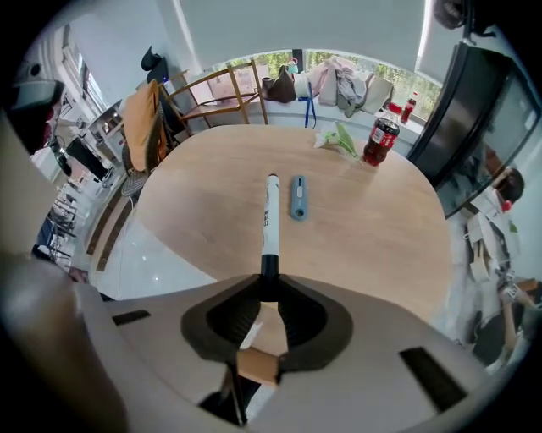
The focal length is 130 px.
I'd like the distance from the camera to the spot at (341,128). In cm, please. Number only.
27.2
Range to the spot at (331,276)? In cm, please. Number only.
18.4
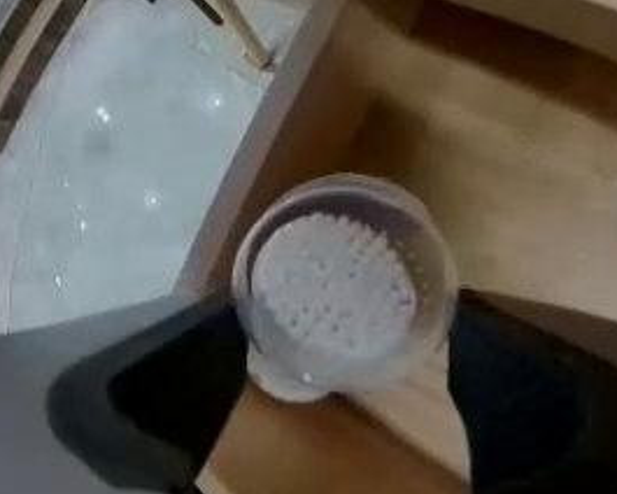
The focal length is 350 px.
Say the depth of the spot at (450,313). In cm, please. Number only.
9.1
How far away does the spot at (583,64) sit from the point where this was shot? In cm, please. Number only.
12.2
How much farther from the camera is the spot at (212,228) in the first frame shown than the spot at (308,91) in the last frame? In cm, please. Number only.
12.0
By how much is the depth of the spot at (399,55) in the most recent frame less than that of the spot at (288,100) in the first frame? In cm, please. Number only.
55.5
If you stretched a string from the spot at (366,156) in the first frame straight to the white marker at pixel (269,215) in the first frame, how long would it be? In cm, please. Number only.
32.9
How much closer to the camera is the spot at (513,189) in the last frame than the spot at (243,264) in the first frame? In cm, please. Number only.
6.5
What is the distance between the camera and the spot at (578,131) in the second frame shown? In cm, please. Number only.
12.8
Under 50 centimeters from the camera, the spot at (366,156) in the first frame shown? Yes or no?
yes
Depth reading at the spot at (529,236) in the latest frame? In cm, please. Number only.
14.4
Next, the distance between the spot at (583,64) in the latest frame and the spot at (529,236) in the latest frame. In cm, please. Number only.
8.8
